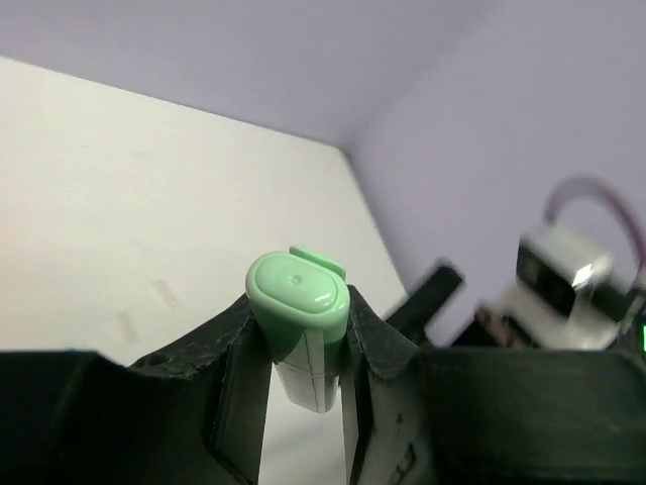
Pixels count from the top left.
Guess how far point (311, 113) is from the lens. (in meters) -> 0.896 meters
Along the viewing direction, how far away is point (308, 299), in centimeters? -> 9.8 centimeters
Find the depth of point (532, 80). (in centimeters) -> 73.6 centimeters
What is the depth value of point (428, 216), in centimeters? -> 89.9 centimeters
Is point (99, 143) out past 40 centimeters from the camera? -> yep
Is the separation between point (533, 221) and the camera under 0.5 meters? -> nope
